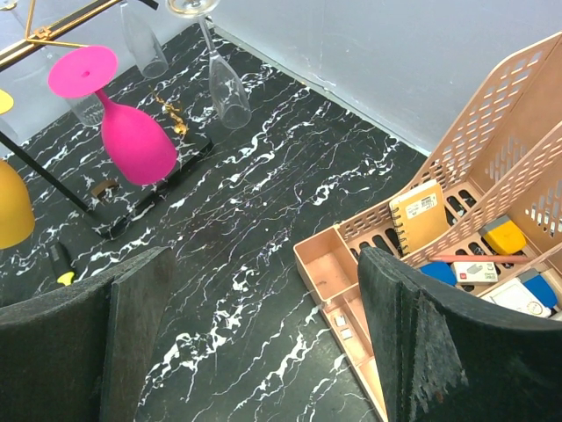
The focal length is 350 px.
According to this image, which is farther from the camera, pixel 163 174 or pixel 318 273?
pixel 318 273

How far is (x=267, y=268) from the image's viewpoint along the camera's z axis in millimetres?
540

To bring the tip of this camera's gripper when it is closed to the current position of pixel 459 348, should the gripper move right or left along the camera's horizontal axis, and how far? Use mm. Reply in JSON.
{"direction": "right", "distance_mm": 45}

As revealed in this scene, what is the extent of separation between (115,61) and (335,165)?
14.89 inches

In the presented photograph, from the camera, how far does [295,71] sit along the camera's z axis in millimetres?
736

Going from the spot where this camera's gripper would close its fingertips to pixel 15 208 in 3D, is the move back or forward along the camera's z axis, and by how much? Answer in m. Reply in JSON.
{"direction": "forward", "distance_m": 0.236}

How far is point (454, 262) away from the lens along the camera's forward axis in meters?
0.495

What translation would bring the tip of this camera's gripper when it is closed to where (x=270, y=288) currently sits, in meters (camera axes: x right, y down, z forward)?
(-0.008, 0.096, 0.375)

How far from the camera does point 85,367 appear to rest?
82 millimetres

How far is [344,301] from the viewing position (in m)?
0.454

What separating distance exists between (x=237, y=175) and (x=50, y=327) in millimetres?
567

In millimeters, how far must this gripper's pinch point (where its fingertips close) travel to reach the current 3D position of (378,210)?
370

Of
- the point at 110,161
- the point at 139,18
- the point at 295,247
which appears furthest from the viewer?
the point at 139,18

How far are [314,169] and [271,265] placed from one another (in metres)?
0.193

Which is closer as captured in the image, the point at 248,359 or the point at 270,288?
the point at 248,359

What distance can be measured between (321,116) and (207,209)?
0.935 ft

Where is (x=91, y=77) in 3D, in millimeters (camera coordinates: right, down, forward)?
(-200, -144, 360)

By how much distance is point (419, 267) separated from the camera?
0.497 meters

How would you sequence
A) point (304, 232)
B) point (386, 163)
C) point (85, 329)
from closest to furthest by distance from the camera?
point (85, 329), point (304, 232), point (386, 163)

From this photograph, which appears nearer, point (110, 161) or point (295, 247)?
point (295, 247)

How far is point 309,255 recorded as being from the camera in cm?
50.7

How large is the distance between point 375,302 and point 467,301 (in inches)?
1.77

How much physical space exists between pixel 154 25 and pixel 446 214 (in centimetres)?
77.1

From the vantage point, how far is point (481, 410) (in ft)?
0.223

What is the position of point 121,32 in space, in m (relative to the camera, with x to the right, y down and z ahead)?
(-0.362, -0.409, 0.772)

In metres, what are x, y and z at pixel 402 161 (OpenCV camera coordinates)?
(0.213, -0.093, 0.606)

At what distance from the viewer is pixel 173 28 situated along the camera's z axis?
85.0cm
